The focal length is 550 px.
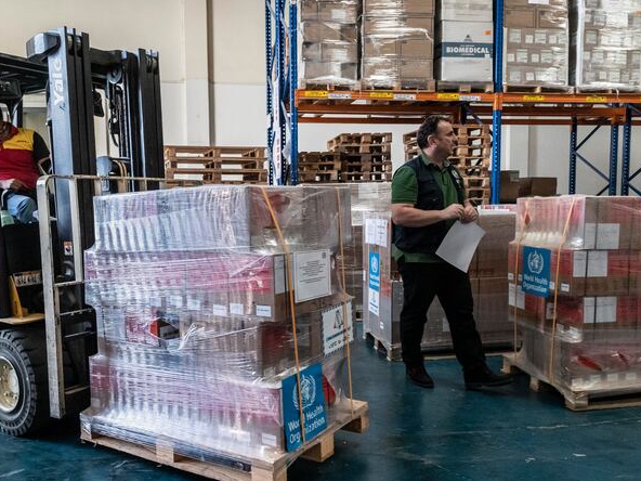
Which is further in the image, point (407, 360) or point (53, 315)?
point (407, 360)

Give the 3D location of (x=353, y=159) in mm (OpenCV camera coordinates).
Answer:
(452, -1114, 7701)

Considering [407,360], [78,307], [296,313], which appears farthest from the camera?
[407,360]

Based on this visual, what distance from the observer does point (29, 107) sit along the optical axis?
1059 centimetres

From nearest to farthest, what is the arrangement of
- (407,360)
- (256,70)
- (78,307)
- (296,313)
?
(296,313) → (78,307) → (407,360) → (256,70)

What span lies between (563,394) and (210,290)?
273 centimetres

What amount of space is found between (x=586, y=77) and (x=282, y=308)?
5350 millimetres

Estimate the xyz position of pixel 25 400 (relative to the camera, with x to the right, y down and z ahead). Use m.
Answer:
(-1.81, 0.98, 3.31)

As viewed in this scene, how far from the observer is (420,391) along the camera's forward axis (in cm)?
425

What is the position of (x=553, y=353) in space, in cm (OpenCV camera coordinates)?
(169, 82, 408)

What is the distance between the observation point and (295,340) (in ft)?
8.82

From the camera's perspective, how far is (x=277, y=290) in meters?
2.60

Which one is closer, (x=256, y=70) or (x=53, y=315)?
(x=53, y=315)

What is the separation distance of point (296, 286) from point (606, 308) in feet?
8.26

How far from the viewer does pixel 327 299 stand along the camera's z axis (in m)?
3.05

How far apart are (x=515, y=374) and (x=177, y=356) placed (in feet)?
10.1

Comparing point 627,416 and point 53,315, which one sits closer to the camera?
point 53,315

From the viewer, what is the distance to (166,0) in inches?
438

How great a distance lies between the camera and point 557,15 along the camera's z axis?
20.4 feet

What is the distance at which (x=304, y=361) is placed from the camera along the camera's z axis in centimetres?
285

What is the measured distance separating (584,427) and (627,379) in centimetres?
69

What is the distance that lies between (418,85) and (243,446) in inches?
181

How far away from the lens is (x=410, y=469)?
300 centimetres
